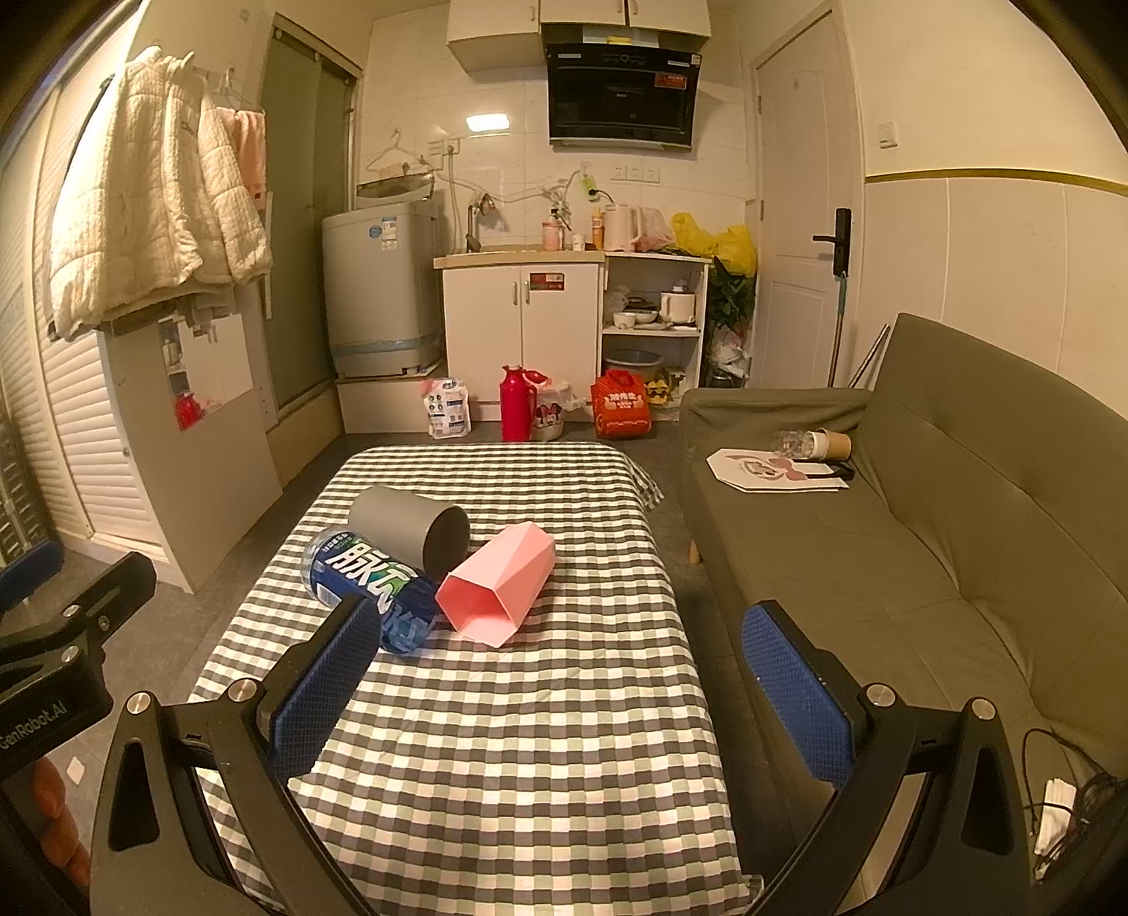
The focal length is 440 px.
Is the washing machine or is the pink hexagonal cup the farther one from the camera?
The washing machine.
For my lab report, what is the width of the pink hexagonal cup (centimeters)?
Approx. 5.8 cm.
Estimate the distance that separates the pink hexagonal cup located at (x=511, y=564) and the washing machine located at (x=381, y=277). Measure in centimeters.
Approx. 176.1 cm.
